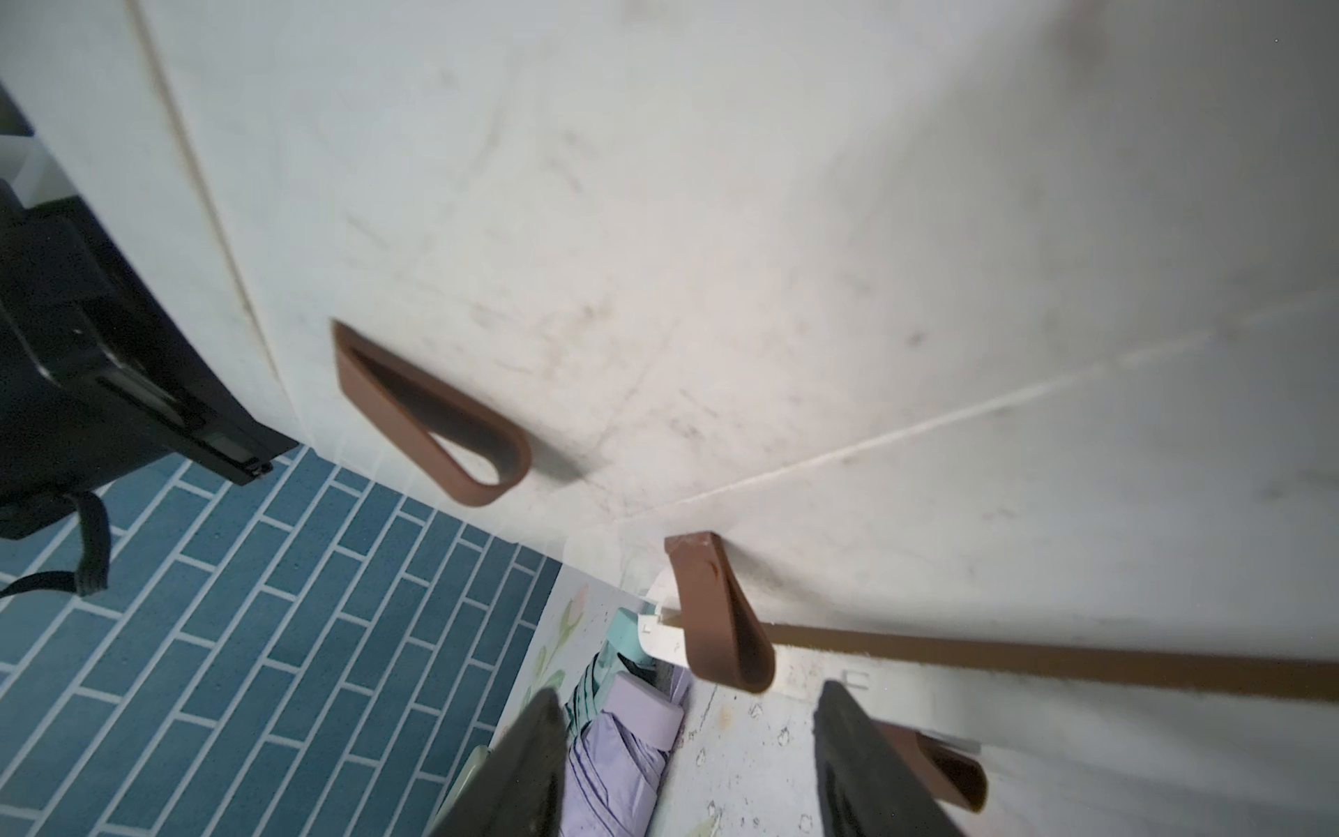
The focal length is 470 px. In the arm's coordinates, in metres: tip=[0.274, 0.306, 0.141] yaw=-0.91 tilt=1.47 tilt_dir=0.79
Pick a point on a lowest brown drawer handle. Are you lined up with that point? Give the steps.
Lowest brown drawer handle: pixel (406, 402)
Spot straight below the gripper: (960, 821)
Offset right in the picture ~ 0.016 m (as if seen from straight overhead; perspective puts the point's pixel left of the landing spot)
Offset up in the picture ~ 0.017 m
Picture right, in the arm's axes = (cos(yaw), sin(yaw)) = (cos(-0.91), sin(-0.91)) = (0.614, -0.790)
Picture up, in the arm's axes = (-sin(yaw), cos(yaw)) = (0.790, 0.614)
Move = offset right * picture right + offset up * picture up = 0.016 * (0.614, -0.790) + 0.017 * (0.790, 0.614) = (0.023, -0.002) m
New position = tip + move = (0.274, 0.306) + (0.023, -0.002) = (0.297, 0.304) m
Length of the move = sqrt(0.023**2 + (-0.002)**2) = 0.023 m
Lined up (within 0.02 m)? 0.023 >= 0.02, so no
